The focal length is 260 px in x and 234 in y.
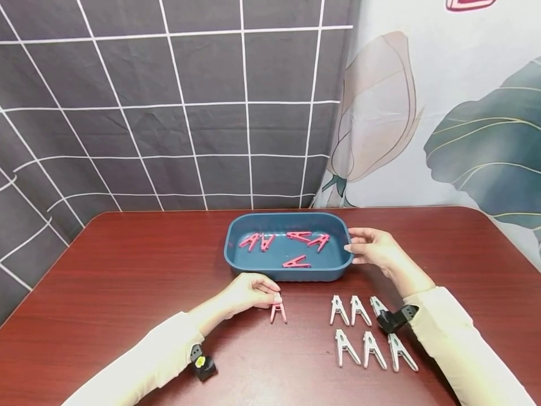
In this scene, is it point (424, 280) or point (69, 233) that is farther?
point (69, 233)

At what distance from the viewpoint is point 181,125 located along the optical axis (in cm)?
54.0

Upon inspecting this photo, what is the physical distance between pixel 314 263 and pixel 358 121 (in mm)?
327

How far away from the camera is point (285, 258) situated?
56.3 cm

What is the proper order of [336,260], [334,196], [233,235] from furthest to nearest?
[334,196]
[233,235]
[336,260]

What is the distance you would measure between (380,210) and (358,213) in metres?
0.06

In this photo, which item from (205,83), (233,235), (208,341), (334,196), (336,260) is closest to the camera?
(208,341)

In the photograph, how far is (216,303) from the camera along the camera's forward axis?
400mm

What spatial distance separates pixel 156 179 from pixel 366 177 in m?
0.50

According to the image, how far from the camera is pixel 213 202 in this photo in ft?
2.27

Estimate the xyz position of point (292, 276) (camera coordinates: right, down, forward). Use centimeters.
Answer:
(4.2, 15.6, 50.7)

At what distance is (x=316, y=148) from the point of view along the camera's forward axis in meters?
0.58

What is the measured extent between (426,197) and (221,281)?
54.2 centimetres

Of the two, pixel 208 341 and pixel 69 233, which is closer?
pixel 208 341

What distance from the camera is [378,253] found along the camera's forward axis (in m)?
0.44

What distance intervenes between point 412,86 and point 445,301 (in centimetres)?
39.9

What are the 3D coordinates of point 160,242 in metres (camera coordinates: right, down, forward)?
(-0.259, 0.102, 0.605)

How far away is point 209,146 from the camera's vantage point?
580mm

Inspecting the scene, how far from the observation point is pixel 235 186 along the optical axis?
0.66 meters

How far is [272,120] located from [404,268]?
37.7 centimetres

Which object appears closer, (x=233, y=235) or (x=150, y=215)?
(x=233, y=235)

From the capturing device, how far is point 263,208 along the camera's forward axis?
711mm

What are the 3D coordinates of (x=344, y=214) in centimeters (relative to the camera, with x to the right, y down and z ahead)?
(18.6, 3.2, 68.8)
